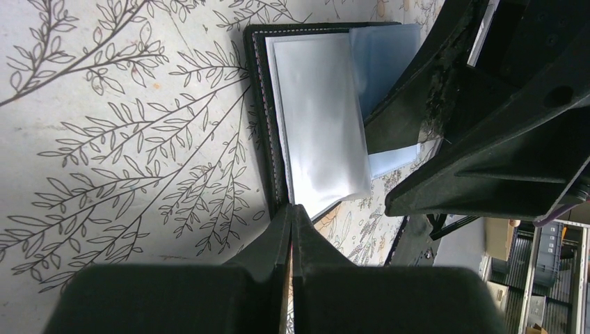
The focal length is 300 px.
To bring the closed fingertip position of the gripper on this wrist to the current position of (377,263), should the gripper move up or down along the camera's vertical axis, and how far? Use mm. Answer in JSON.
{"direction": "down", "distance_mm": 60}

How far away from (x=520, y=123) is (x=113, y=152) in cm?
15.0

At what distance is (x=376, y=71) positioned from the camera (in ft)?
0.617

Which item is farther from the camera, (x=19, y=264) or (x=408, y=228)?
(x=408, y=228)

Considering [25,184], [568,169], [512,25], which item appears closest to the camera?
[25,184]

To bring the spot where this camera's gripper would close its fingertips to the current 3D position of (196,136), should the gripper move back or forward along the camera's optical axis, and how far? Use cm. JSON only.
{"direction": "back", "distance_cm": 3.7}

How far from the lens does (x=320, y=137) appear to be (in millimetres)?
156

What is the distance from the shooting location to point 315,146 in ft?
0.507

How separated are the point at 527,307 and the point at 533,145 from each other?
412.0 centimetres

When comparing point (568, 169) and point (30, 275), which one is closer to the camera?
point (30, 275)

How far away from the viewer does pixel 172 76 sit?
103mm

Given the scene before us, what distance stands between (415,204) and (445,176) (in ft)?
0.062

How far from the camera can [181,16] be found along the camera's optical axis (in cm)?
10.3

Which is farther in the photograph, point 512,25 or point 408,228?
point 408,228

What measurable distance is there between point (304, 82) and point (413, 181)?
0.069 m

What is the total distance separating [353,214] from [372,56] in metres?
0.106

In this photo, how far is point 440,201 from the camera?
0.146 meters

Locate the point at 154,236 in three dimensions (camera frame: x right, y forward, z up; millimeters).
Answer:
(-50, 104, -23)

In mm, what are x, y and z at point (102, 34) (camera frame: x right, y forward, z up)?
(-56, 86, 39)

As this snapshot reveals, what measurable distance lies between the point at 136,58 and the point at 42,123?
32mm

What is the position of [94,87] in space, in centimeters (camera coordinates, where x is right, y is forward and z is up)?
(-5.8, 8.6, 2.4)

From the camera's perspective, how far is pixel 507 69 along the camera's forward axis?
159 mm

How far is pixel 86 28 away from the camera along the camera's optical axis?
0.272ft

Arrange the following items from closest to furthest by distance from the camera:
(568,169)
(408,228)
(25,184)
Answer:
(25,184) → (568,169) → (408,228)

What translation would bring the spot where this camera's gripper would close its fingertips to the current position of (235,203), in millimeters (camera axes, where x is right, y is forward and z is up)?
(-24, -20, 4)

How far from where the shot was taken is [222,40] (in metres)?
0.116

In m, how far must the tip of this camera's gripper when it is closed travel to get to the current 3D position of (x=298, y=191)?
0.009
